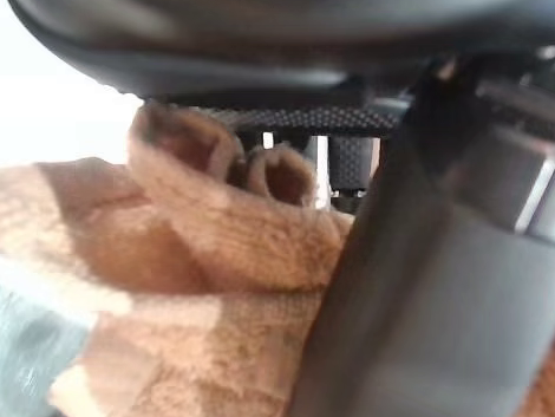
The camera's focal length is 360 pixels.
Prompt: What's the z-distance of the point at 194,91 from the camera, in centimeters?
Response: 6.6 cm

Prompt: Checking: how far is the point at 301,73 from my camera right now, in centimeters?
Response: 5.7 cm

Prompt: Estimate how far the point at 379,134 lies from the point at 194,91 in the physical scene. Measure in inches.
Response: 1.5 in

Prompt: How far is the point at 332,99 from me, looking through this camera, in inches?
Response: 2.5 in

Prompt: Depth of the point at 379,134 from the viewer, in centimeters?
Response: 7.8 cm

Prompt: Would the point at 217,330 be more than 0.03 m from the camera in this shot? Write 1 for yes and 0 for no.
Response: 1

